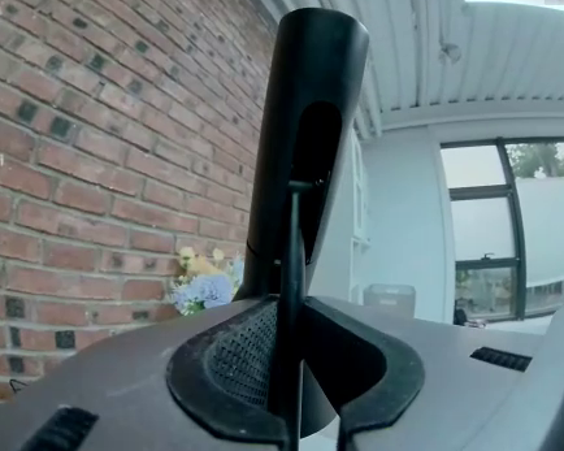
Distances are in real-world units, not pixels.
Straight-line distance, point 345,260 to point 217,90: 899 millimeters.
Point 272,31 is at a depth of 825 millimeters.
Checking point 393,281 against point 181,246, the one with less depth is point 181,246.
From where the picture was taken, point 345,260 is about 924 millimeters away.
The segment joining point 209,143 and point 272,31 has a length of 917 millimeters.
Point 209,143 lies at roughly 565 millimeters from the camera.
